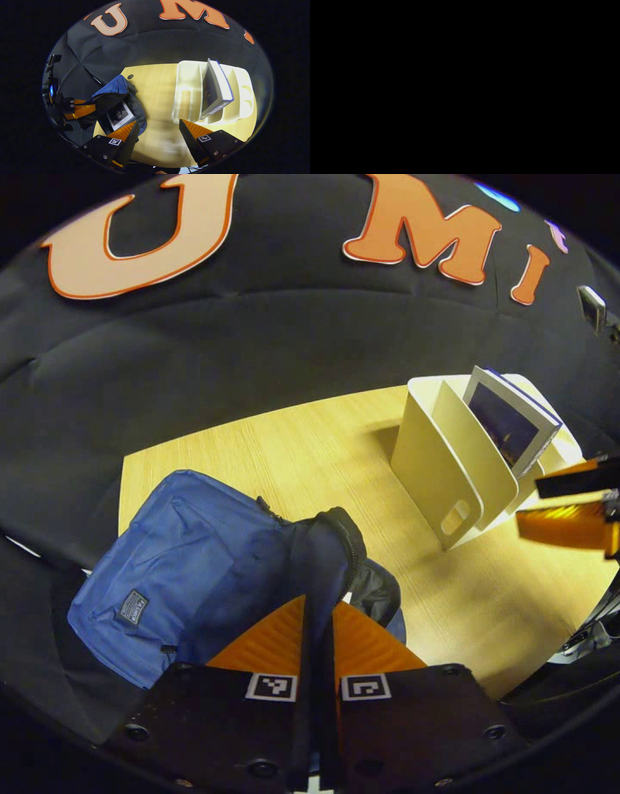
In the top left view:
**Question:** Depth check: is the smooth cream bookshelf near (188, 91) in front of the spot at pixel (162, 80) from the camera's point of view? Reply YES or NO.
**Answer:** YES

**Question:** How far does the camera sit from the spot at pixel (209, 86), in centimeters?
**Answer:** 18.6 centimeters

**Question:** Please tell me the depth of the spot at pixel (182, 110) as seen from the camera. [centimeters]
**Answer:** 33.7 centimeters

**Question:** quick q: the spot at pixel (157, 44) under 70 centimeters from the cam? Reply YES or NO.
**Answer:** YES

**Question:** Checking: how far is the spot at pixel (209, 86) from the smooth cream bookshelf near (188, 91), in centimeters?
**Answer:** 20.0 centimeters

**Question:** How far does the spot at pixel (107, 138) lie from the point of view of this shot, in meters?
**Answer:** 0.063 meters

